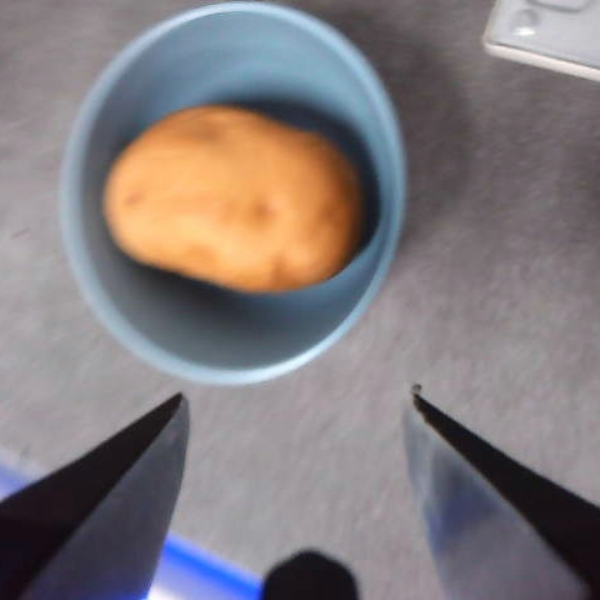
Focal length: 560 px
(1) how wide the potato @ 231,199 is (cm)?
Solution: Just about 5.8 centimetres.
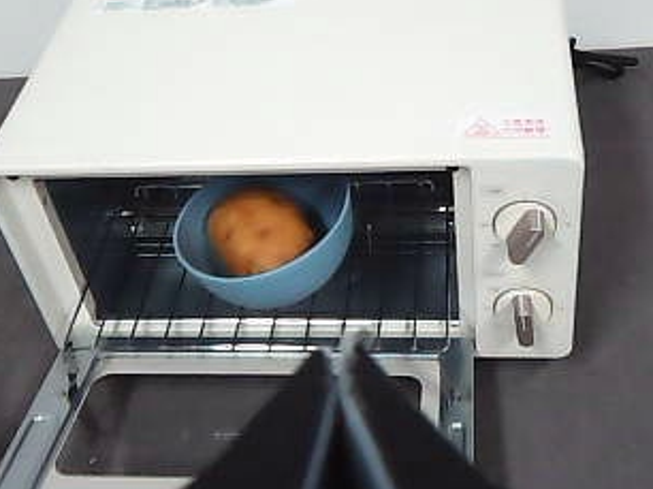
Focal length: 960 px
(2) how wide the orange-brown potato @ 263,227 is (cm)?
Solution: Just about 6.3 centimetres.
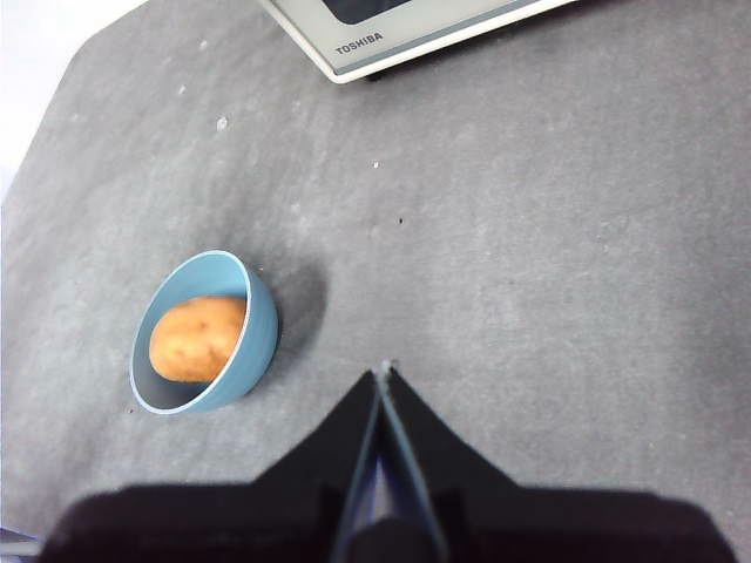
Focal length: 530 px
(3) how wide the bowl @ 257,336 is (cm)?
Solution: Just about 11.7 centimetres.
